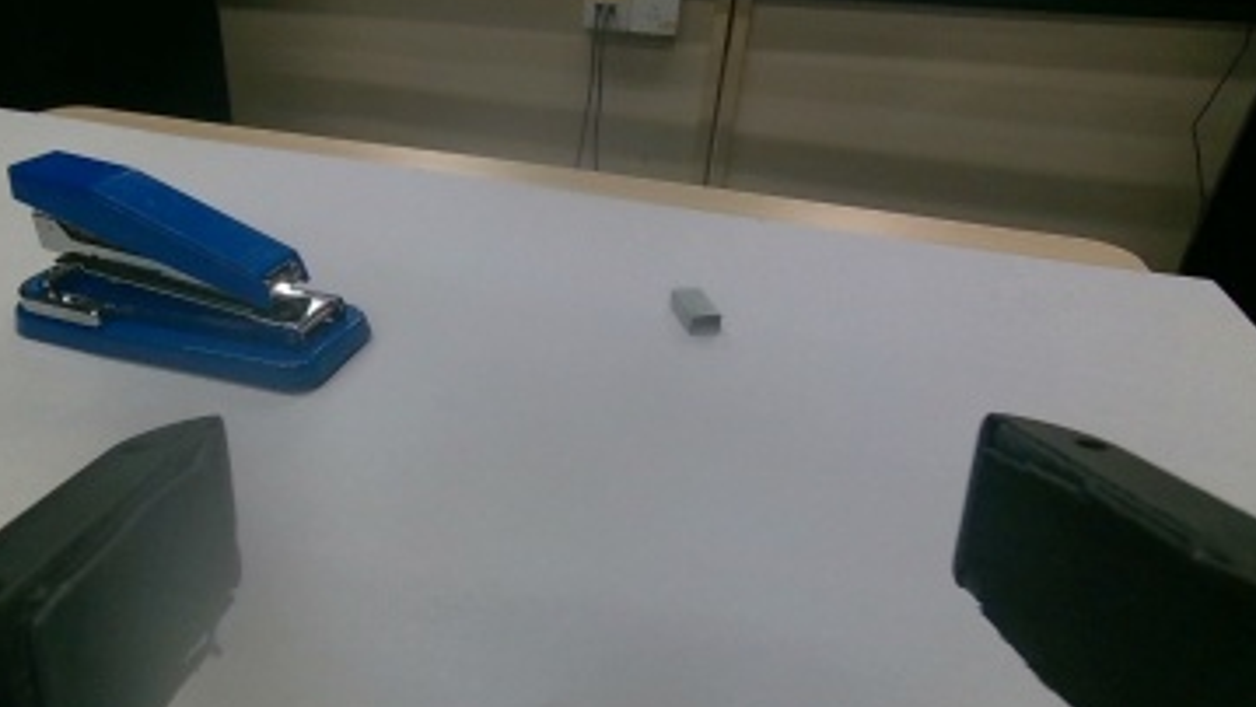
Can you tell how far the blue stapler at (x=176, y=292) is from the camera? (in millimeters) It's roughly 272 millimeters from the lens.
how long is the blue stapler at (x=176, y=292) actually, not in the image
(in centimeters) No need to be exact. close to 13 centimeters
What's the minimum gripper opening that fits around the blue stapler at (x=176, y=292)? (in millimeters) 58 millimeters wide.
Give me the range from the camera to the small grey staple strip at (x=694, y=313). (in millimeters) Roughly 298 millimeters.
